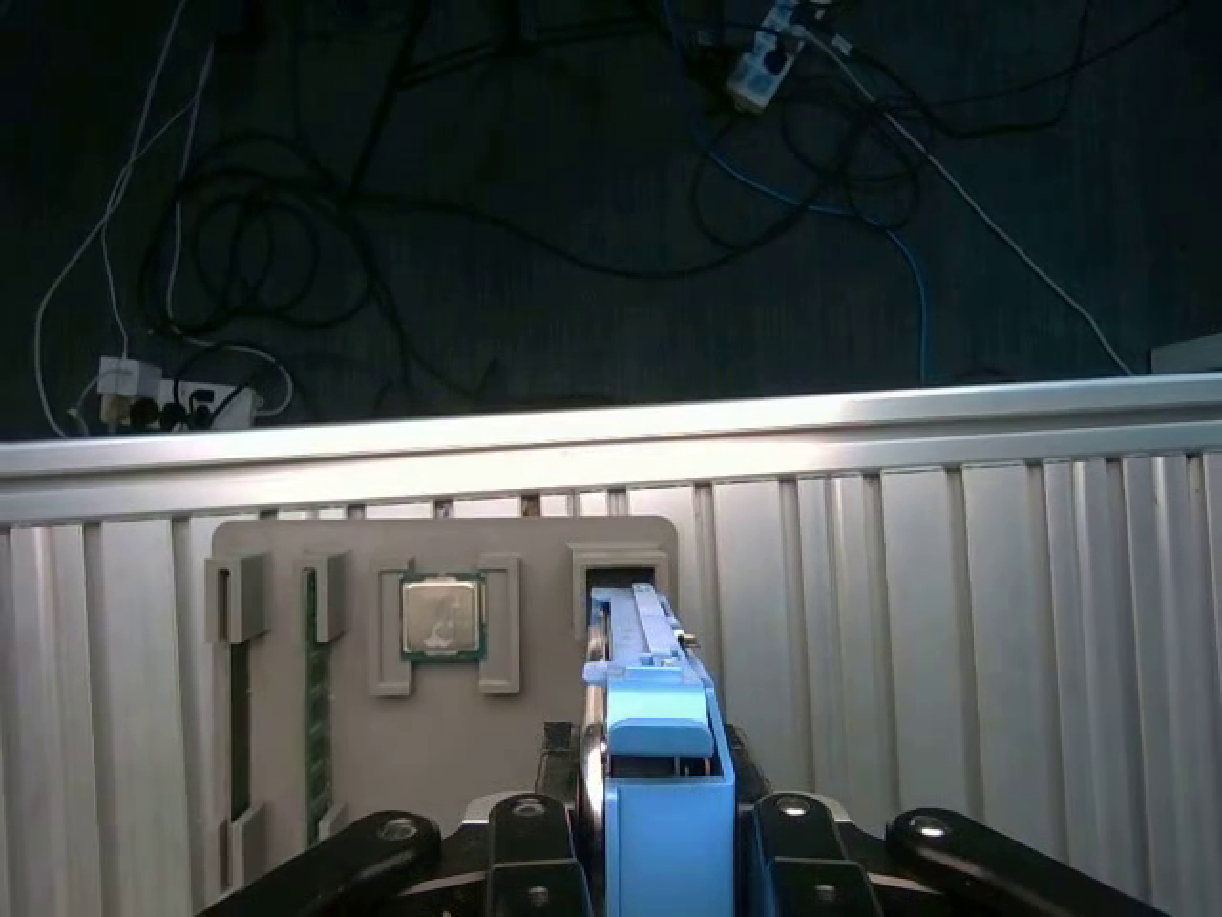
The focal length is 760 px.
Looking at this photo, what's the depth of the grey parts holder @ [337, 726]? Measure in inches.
13 inches
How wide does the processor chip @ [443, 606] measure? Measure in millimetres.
34 millimetres
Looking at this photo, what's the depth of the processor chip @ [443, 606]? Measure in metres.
0.32 metres
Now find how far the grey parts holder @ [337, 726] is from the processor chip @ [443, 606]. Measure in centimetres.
7 centimetres
